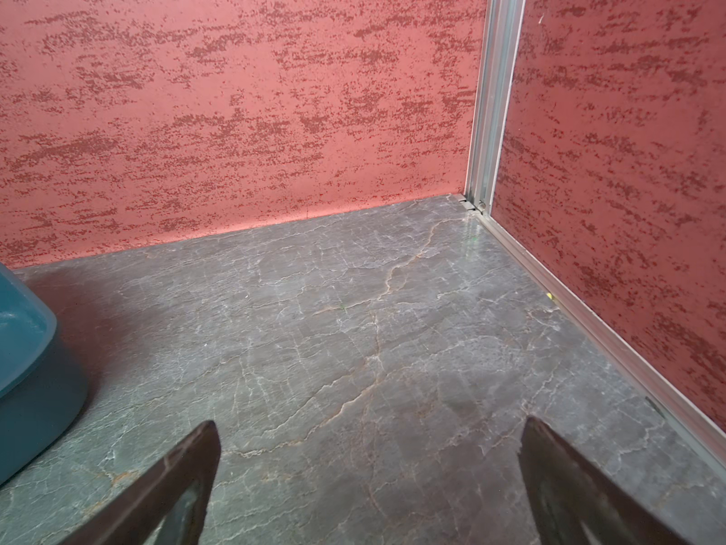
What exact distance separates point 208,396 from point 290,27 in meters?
0.369

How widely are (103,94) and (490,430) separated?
0.496 meters

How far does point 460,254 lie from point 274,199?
277 millimetres

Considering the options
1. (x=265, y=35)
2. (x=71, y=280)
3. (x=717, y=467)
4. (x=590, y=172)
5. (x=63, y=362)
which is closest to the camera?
(x=717, y=467)

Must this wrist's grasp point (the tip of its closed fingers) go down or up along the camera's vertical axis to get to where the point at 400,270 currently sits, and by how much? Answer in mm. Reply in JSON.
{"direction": "up", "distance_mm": 50}

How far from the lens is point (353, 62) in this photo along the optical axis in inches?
14.75

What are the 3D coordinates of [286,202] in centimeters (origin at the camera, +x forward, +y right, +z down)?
(46.1, -11.5, -9.9)

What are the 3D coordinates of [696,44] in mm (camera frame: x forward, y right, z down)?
(208, 234, -149)

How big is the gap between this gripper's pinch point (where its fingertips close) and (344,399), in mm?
141

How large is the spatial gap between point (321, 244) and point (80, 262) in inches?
12.59

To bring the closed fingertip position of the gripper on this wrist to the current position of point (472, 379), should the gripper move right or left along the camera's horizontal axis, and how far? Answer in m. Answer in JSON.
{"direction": "right", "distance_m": 0.084}

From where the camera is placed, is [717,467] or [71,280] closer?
[717,467]

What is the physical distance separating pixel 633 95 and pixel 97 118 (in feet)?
1.805

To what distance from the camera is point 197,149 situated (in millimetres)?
395

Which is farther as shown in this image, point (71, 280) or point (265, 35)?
point (71, 280)

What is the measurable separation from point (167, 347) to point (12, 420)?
101mm

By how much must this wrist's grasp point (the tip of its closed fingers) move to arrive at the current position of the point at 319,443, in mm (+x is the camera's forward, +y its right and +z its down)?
(113, -28, 59)

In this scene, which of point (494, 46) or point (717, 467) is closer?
point (717, 467)

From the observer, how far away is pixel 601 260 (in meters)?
0.315

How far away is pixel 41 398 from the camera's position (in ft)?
0.664

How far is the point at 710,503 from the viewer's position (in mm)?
167

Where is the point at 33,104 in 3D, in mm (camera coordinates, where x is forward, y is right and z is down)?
(337, -367, -176)

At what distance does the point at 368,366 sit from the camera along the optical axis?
24.9 cm

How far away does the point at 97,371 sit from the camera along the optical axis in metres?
0.267

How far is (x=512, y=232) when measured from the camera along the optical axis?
0.456 meters

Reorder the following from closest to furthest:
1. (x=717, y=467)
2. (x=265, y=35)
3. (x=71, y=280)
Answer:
(x=717, y=467), (x=265, y=35), (x=71, y=280)

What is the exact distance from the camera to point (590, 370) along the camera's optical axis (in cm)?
23.0
